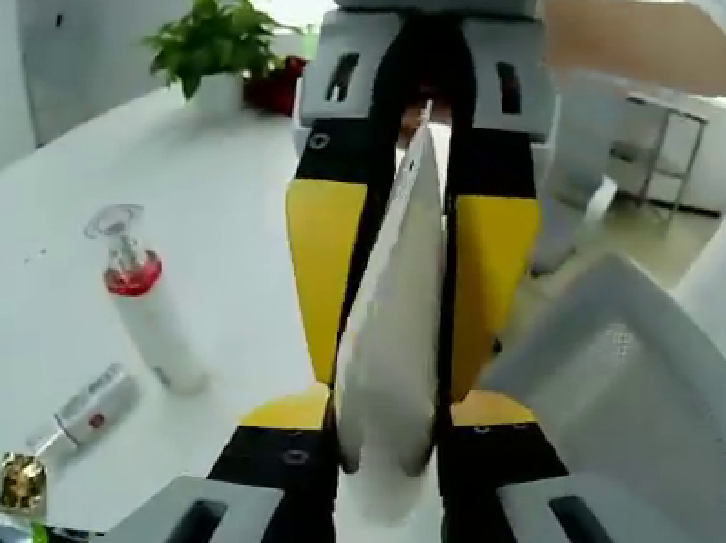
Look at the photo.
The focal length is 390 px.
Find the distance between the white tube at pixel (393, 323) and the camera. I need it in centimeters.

Roughly 7.8 centimeters from the viewpoint.

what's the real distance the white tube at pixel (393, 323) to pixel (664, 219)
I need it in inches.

About 110.0 inches.

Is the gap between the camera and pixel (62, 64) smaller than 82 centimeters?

No.

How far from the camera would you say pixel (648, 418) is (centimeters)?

Its depth is about 18.3 centimeters.

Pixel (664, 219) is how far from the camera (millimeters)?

1995 millimeters or so.

